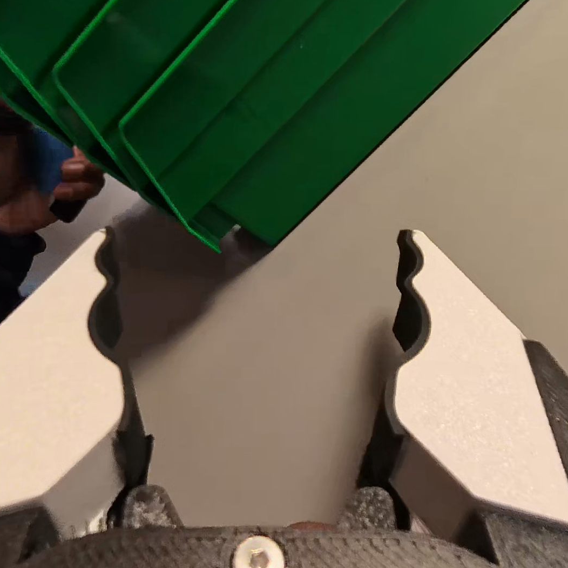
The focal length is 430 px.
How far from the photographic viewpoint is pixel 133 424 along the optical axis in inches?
3.00

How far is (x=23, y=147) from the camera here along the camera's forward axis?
0.302 m

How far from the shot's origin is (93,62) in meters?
0.129

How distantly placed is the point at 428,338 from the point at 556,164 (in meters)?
0.113

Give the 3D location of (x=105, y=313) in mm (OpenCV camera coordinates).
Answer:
(-42, 7, 101)

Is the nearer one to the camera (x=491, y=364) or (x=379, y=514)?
(x=379, y=514)

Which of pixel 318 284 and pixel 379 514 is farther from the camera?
pixel 318 284

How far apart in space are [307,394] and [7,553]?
130 mm

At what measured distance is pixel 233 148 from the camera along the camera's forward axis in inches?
6.75

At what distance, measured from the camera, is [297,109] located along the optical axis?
17.6 centimetres

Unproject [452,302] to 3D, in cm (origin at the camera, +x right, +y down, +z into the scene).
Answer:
(3.8, 0.4, 10.2)

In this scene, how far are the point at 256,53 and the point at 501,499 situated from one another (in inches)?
5.84

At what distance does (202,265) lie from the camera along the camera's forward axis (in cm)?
26.0

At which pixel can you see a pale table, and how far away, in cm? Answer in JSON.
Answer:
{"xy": [556, 196], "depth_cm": 15.6}

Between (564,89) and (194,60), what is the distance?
0.143 metres

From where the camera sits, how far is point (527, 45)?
194 mm

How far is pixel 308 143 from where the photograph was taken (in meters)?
0.192
